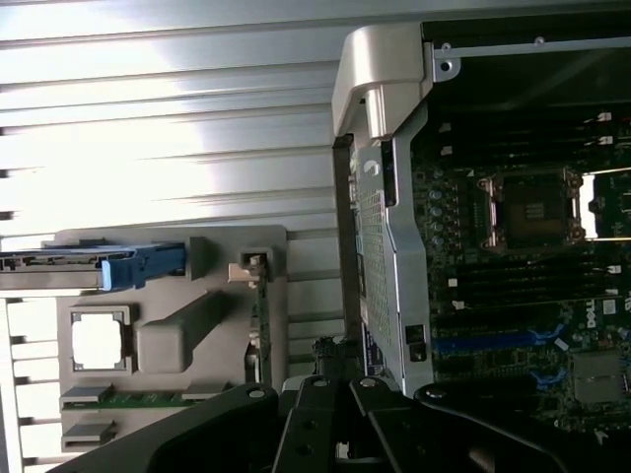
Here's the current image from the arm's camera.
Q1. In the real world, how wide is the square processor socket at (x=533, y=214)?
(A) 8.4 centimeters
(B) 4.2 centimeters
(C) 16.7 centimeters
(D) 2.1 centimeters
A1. A

